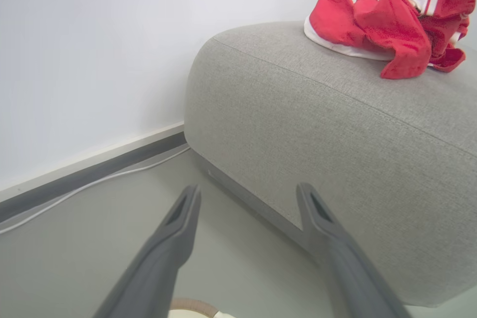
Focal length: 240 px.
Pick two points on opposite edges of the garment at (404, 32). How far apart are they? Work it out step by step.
Real span: about 22.6 cm
Edge pixels: (305, 32), (465, 32)
Span in pixels = 465 - 305 = 160 px
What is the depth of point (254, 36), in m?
0.393
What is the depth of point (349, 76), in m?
0.312
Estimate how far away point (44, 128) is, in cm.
42.0
